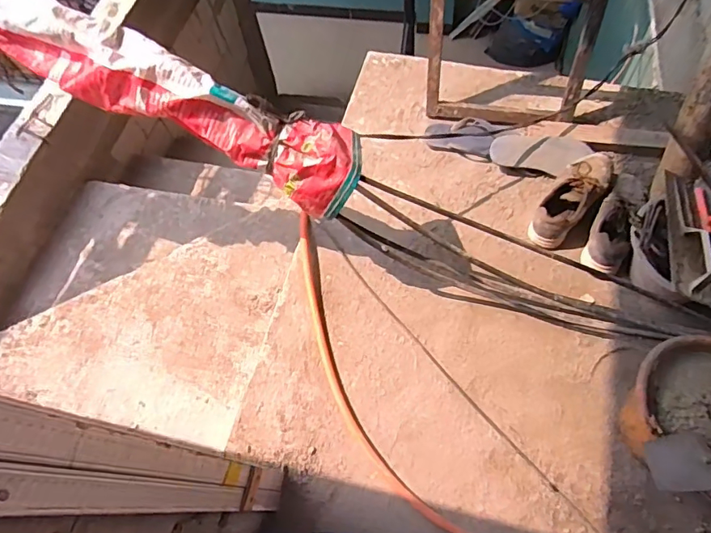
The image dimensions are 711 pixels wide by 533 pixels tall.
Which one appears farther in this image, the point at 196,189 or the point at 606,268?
the point at 196,189

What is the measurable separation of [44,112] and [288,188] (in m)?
1.297

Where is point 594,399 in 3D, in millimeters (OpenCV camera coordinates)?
(524, 292, 1040)

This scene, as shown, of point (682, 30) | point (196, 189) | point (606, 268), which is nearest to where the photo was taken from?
point (606, 268)

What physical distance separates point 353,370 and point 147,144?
166.2 cm

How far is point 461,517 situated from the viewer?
0.986 metres

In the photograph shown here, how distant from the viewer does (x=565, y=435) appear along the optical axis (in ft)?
3.333

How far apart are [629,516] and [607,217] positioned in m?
0.646

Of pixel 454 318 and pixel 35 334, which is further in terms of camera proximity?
pixel 35 334

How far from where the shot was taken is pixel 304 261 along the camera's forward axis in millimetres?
1245

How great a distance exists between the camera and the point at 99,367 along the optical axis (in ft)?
4.594

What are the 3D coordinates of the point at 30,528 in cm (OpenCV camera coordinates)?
(-26.7, 21.7, 42.0)

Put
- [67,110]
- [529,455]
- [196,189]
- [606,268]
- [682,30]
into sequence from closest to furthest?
[529,455], [606,268], [682,30], [67,110], [196,189]

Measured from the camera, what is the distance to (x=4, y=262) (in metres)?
1.641

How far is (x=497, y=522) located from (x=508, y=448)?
0.146 metres

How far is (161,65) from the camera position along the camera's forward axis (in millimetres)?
888

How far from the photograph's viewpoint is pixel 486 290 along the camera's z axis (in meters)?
1.148

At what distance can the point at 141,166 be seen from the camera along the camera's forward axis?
7.468ft

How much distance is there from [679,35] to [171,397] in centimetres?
197.1

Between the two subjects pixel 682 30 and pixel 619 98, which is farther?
pixel 682 30

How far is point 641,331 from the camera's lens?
1050 mm

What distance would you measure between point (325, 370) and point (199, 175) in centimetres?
127.9

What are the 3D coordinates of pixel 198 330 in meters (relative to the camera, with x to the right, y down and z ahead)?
(-0.436, 0.180, 1.404)
